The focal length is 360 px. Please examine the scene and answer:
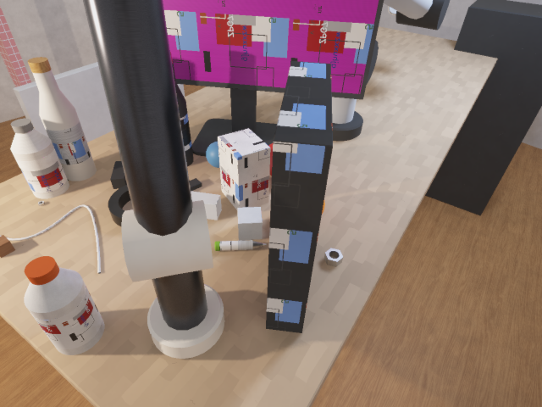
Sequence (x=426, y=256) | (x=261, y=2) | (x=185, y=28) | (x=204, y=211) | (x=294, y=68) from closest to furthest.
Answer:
1. (x=204, y=211)
2. (x=294, y=68)
3. (x=261, y=2)
4. (x=185, y=28)
5. (x=426, y=256)

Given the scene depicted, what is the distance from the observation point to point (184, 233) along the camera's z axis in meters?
0.347

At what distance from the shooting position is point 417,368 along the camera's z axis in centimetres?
118.9

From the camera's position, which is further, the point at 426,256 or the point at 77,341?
the point at 426,256

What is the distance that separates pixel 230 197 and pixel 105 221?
228 mm

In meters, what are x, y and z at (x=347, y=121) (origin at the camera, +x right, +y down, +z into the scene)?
(0.189, -0.201, 0.877)

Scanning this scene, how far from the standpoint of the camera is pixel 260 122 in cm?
91.8

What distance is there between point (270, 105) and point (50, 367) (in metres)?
1.091

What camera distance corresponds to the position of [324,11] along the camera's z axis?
2.159ft

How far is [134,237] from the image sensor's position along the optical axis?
339mm

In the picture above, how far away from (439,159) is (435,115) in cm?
23.8

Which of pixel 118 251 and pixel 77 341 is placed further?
pixel 118 251

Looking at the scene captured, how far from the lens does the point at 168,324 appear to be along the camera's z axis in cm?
44.3

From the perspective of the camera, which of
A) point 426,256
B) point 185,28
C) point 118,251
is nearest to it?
point 118,251

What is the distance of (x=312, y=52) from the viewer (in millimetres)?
707

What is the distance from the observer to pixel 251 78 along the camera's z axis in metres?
0.758

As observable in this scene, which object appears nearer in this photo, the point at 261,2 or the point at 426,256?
the point at 261,2

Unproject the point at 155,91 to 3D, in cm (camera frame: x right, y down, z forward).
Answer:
(-9.3, -8.9, 28.6)

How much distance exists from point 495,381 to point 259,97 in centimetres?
118.5

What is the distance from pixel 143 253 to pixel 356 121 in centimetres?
68.6

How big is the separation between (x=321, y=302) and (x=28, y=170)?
1.836ft

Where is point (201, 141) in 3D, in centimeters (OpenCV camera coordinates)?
(-16.5, -14.7, 83.9)

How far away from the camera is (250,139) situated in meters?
0.627
